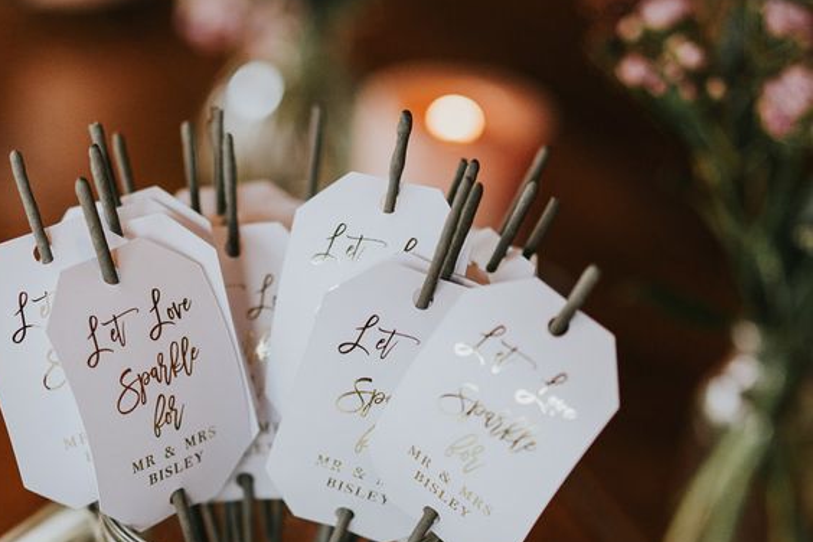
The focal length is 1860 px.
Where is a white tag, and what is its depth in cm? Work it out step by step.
Location: (152, 379)
Opposite edges: (123, 244), (169, 515)
Size in pixels = sqrt((169 - 123)^2 + (515 - 244)^2) = 275 px
True size ≈ 6.8 cm
Distance from the camera = focal length * true size / size in pixels = 1860 * 6.8 / 275 = 46.0 cm
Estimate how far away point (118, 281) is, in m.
0.450
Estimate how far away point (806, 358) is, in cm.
71.0
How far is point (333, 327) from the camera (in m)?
0.452
